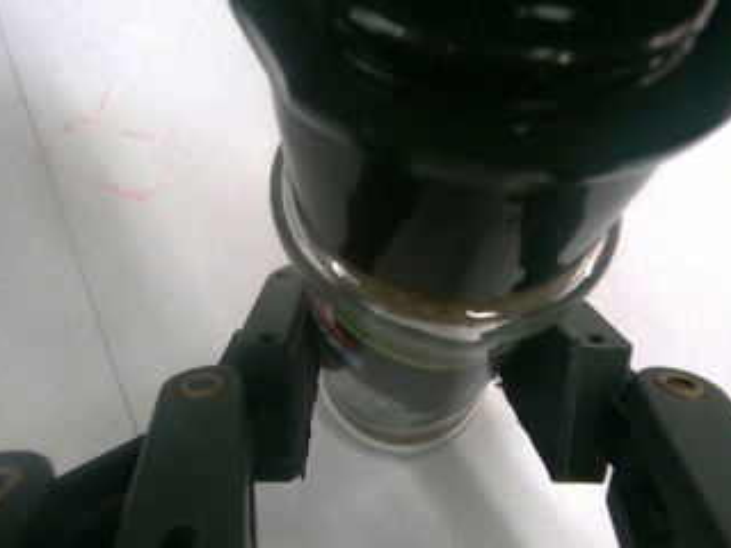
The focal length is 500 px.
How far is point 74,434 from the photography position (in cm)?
11.9

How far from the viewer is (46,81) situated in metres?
0.178

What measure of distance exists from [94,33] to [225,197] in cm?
10.1

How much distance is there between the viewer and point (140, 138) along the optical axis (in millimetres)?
166

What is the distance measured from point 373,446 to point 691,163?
5.41 inches

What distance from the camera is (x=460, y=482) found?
0.115 metres

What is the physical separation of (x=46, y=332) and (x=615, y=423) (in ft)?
0.445

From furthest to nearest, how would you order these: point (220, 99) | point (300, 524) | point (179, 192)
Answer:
point (220, 99)
point (179, 192)
point (300, 524)

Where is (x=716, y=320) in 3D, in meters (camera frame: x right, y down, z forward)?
(0.096, 0.013, 0.135)

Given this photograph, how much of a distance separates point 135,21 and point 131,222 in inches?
3.90

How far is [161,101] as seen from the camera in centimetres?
17.4

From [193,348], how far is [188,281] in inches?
0.80

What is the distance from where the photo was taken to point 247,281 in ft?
0.459

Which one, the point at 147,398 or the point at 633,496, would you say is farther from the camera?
the point at 147,398

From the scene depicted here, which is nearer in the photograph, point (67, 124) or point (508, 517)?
point (508, 517)

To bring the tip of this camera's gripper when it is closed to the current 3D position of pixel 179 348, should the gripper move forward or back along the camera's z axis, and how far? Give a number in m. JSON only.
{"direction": "forward", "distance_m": 0.018}

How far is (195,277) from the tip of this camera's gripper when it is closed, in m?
0.064

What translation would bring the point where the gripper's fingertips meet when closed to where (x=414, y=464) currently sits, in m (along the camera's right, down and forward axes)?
(0.003, 0.037, 0.005)

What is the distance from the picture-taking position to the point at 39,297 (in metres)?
0.136

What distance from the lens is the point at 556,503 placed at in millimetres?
113

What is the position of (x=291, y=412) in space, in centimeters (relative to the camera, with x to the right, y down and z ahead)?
(-1.0, 1.9, 6.8)

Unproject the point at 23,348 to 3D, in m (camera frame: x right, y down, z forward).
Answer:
(-0.090, 0.020, 0.129)

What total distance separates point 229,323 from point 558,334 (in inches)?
3.46

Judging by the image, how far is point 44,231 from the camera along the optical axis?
0.147 m

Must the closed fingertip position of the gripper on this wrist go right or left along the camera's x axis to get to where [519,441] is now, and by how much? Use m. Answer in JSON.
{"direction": "right", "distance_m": 0.029}

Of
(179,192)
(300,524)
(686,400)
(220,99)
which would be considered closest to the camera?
(686,400)

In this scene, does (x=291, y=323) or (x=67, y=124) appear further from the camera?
(x=67, y=124)
